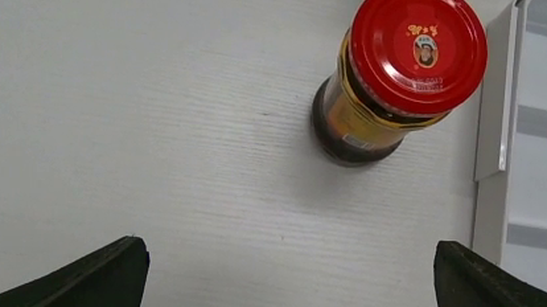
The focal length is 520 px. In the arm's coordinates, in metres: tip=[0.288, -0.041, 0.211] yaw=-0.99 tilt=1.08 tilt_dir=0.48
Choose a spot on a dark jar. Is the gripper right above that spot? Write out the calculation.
Dark jar: at (411, 62)
Spot straight below the gripper: (245, 272)
Gap right in the picture ≈ 0.064 m
Gap up in the picture ≈ 0.090 m
Picture right, in the arm's axes = (cos(yaw), sin(yaw)) = (cos(-0.99), sin(-0.99)) = (0.549, -0.836)
Picture up, in the arm's axes = (-sin(yaw), cos(yaw)) = (0.836, 0.549)
Move = gap right × picture right + gap up × picture up = 0.064 × (0.549, -0.836) + 0.090 × (0.836, 0.549) = (0.110, -0.004) m
Goal = tip + move = (0.288, -0.041) + (0.110, -0.004) = (0.398, -0.045) m
Distance to move = √(0.110² + (-0.004)²) = 0.110 m
Lined up (within 0.02 m)? 0.110 ≥ 0.02, so no
